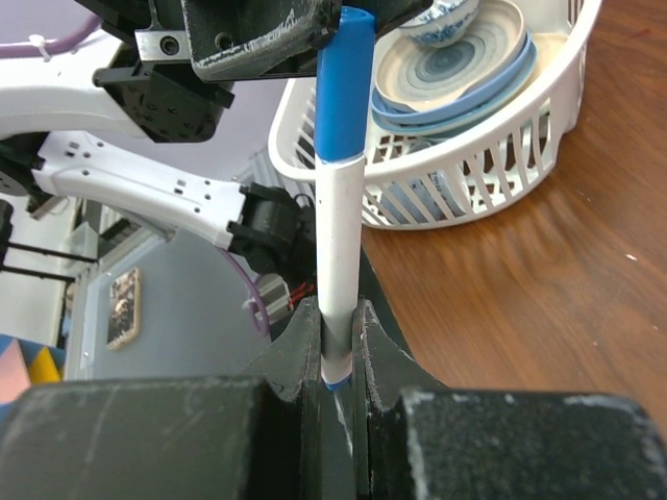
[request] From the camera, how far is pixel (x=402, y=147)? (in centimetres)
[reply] 55.7 cm
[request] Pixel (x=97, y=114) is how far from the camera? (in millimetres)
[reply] 283 mm
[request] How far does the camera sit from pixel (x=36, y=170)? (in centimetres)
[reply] 37.5 cm
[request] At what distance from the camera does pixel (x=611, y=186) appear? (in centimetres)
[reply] 41.0 cm
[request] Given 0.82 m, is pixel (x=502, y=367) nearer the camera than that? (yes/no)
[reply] Yes
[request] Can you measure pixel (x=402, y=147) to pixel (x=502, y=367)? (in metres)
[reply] 0.313 m
